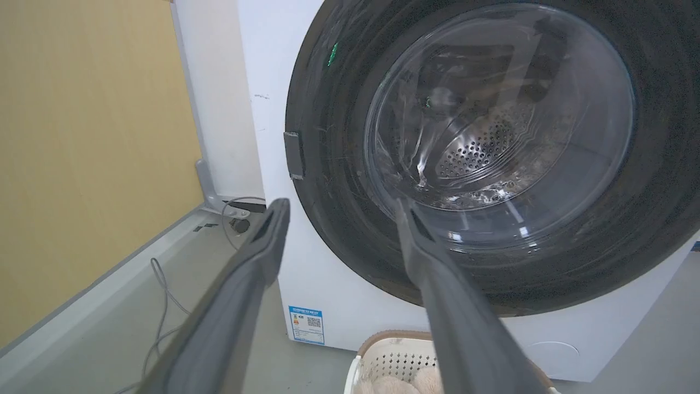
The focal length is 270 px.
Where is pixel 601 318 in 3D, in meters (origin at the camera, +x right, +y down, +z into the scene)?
(0.409, 0.207, 0.407)

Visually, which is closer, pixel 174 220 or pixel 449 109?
pixel 449 109

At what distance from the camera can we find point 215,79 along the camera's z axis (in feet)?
2.941

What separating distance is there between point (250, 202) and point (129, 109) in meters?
0.502

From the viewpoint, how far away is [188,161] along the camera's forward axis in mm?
948

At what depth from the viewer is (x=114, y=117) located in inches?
26.80

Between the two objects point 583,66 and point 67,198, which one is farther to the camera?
point 67,198

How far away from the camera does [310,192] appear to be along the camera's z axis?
36.5 centimetres

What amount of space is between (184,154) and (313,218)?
2.517 ft

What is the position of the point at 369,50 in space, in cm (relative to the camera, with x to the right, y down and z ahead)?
(2.5, -15.4, 29.3)

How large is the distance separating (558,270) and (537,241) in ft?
0.148

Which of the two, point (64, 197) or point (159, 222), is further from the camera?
point (159, 222)

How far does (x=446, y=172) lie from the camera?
0.398 meters

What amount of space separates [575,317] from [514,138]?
316 mm

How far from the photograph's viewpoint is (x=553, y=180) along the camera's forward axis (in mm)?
371

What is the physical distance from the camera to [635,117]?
284 mm

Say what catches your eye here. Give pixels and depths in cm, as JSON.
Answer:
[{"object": "perforated steel drum", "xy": [476, 153], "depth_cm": 38.0}]

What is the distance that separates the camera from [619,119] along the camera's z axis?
296mm
